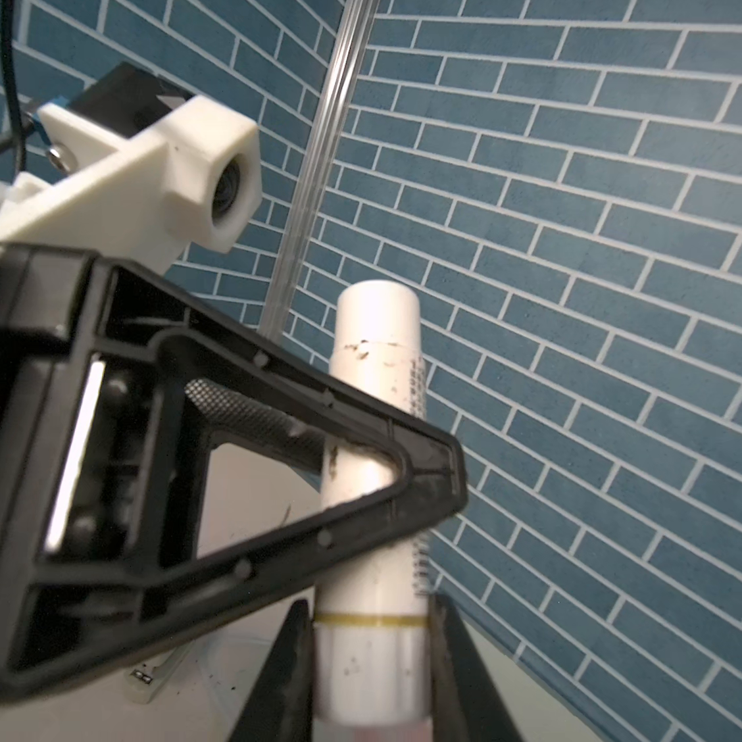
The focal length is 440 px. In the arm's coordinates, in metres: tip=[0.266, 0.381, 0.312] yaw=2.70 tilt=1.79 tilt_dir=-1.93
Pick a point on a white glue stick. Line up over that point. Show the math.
White glue stick: pixel (374, 595)
Spot straight below the gripper: (360, 621)
Offset right in the picture ≈ -0.001 m
Offset up in the picture ≈ -0.006 m, after correcting for the viewing angle (in raw pixels, the point is above the landing spot)
Picture right, in the arm's axes = (cos(yaw), sin(yaw)) = (cos(2.70), sin(2.70)) = (-0.904, 0.427)
Picture up, in the arm's axes = (-sin(yaw), cos(yaw)) = (-0.427, -0.904)
Move = offset right × picture right + offset up × picture up = -0.001 × (-0.904, 0.427) + (-0.006) × (-0.427, -0.904) = (0.003, 0.005) m
New position = tip + move = (0.266, 0.381) + (0.003, 0.005) = (0.269, 0.386) m
Distance to move = √(0.003² + 0.005²) = 0.006 m
Lined up before moving (within 0.02 m)? 0.006 < 0.02, so yes
